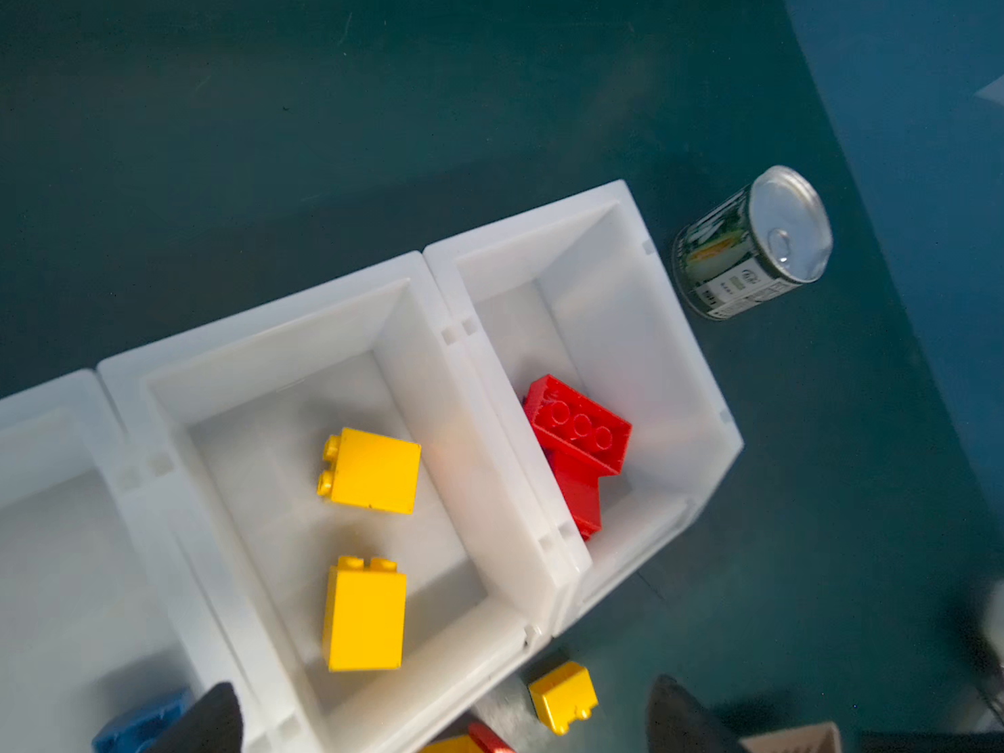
Operator: Someone told to hand over the right one of the yellow plastic brick at (564,698) and the blue lego at (131,732), as seen in this photo, gives the yellow plastic brick at (564,698). Was that wrong?
Robot: No.
Operator: If this photo is mirrored horizontally, which side of the blue lego at (131,732) will the yellow plastic brick at (564,698) be on, right or left?
Robot: Left.
